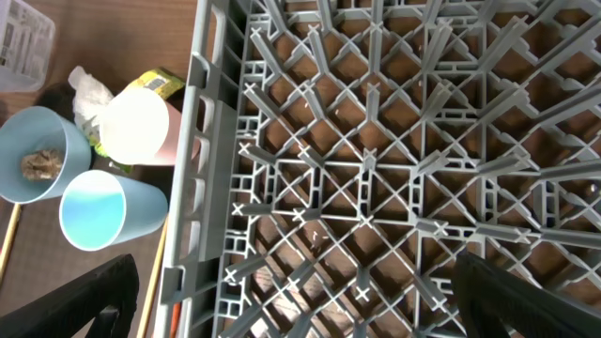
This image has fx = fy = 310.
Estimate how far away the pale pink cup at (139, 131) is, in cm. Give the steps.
Real span ≈ 7.5 cm
Edges: (138, 163), (141, 88)
Span in pixels = √((141 - 138)² + (163 - 88)²) = 75 px
Depth = focal length × real span / span in pixels = 310 × 7.5 / 75 = 31.0 cm
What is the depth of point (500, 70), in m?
0.304
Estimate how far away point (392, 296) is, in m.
0.300
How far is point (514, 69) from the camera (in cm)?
30.1
